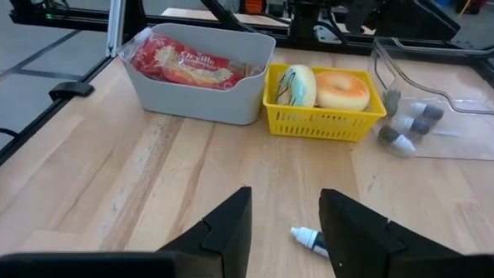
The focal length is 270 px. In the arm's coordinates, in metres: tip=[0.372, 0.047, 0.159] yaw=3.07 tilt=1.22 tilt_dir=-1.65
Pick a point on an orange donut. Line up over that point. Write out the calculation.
Orange donut: at (342, 89)
Where the gripper would land: below the picture
Offset right in the picture ≈ 0.102 m
Offset up in the picture ≈ 0.252 m
Picture right, in the arm's axes = (cos(yaw), sin(yaw)) = (cos(3.07), sin(3.07)) = (-0.997, 0.072)
Picture up, in the arm's axes = (-sin(yaw), cos(yaw)) = (-0.072, -0.997)
Move = offset right × picture right + offset up × picture up = 0.102 × (-0.997, 0.072) + 0.252 × (-0.072, -0.997) = (-0.120, -0.244) m
Goal = tip + move = (0.372, 0.047) + (-0.120, -0.244) = (0.252, -0.197) m
Length of the move = √((-0.120)² + (-0.244)²) = 0.272 m
Lined up before the move (within 0.02 m)? 0.272 ≥ 0.02, so no
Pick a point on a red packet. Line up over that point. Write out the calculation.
Red packet: at (187, 60)
Where the gripper would land: below the picture
Offset right in the picture ≈ -0.115 m
Offset up in the picture ≈ 0.315 m
Picture right, in the arm's axes = (cos(yaw), sin(yaw)) = (cos(3.07), sin(3.07)) = (-0.997, 0.072)
Picture up, in the arm's axes = (-sin(yaw), cos(yaw)) = (-0.072, -0.997)
Move = offset right × picture right + offset up × picture up = -0.115 × (-0.997, 0.072) + 0.315 × (-0.072, -0.997) = (0.092, -0.322) m
Goal = tip + move = (0.372, 0.047) + (0.092, -0.322) = (0.464, -0.275) m
Length of the move = √(0.092² + (-0.322)²) = 0.335 m
Lined up before the move (within 0.02 m)? 0.335 ≥ 0.02, so no
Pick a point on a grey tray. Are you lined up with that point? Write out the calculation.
Grey tray: at (200, 100)
Where the gripper would land: below the picture
Offset right in the picture ≈ -0.087 m
Offset up in the picture ≈ 0.250 m
Picture right, in the arm's axes = (cos(yaw), sin(yaw)) = (cos(3.07), sin(3.07)) = (-0.997, 0.072)
Picture up, in the arm's axes = (-sin(yaw), cos(yaw)) = (-0.072, -0.997)
Move = offset right × picture right + offset up × picture up = -0.087 × (-0.997, 0.072) + 0.250 × (-0.072, -0.997) = (0.069, -0.256) m
Goal = tip + move = (0.372, 0.047) + (0.069, -0.256) = (0.441, -0.209) m
Length of the move = √(0.069² + (-0.256)²) = 0.265 m
Lined up (within 0.02 m)? 0.265 ≥ 0.02, so no
